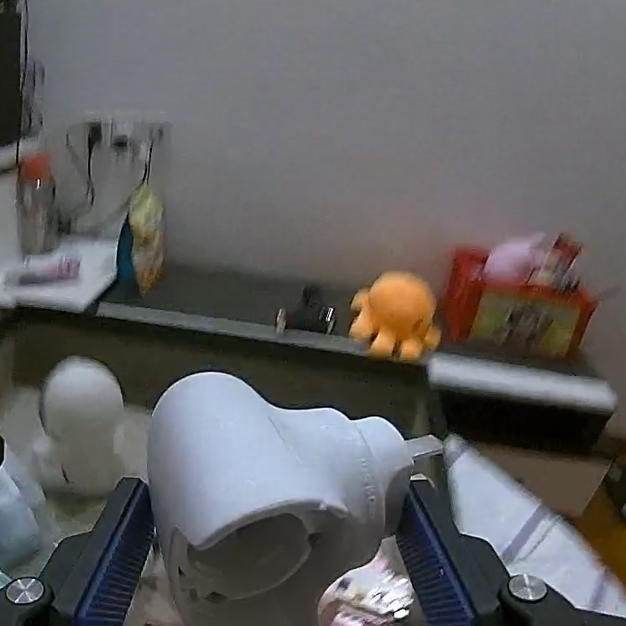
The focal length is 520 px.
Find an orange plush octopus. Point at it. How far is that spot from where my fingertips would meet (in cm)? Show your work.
Where the fingertips would meet: pixel (274, 503), depth: about 12.9 cm
Orange plush octopus: pixel (395, 313), depth: about 101.3 cm
Forward = object depth - fingertip depth = 101.3 - 12.9 = 88.4 cm
Right of the fingertips: about 24.9 cm
Down from the fingertips: about -13.1 cm
Distance = sqrt(forward^2 + right^2 + down^2) = sqrt(88.4^2 + 24.9^2 + (-13.1)^2) = 92.8 cm
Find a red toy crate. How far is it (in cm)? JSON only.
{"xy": [539, 320], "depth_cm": 105.2}
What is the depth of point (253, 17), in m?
1.005
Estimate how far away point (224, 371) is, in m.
0.323
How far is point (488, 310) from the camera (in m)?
1.062
